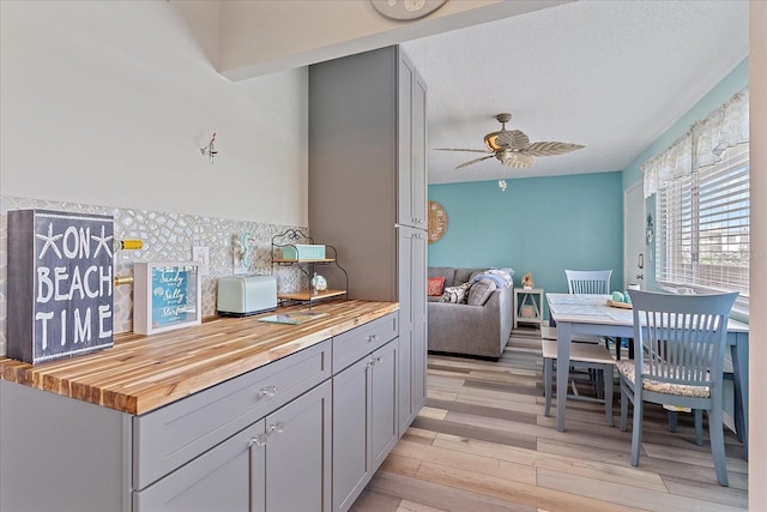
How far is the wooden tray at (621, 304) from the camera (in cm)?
277.4
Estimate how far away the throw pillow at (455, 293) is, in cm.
414.3
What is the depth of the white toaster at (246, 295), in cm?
161.0
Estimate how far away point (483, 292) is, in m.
3.961
